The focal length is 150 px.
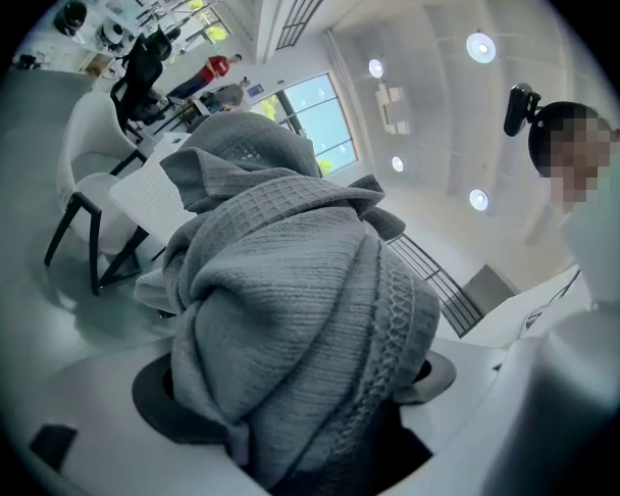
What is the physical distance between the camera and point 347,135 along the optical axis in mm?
5116

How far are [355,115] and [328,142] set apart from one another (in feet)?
4.666

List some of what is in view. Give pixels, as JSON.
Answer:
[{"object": "grey knit", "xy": [295, 326]}]

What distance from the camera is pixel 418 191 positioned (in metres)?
4.580

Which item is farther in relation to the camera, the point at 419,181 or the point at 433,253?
the point at 419,181

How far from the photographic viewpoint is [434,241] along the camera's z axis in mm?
3689

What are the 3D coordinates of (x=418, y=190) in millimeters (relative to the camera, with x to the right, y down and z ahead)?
(3761, -2011, 4600)

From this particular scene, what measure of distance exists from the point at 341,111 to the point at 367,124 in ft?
3.435

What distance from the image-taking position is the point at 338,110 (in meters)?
4.475

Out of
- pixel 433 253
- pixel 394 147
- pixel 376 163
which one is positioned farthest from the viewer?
pixel 376 163

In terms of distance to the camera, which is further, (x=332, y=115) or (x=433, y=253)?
(x=332, y=115)

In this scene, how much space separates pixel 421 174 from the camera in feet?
14.091

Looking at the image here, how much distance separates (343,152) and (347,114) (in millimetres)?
1425

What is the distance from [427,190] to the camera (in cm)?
435.4

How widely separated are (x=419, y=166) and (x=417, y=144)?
0.740 meters

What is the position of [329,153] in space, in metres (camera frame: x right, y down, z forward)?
(0.767, -3.564, 5.322)

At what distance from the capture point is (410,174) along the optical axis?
4674 millimetres

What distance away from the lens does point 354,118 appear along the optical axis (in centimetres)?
464.1
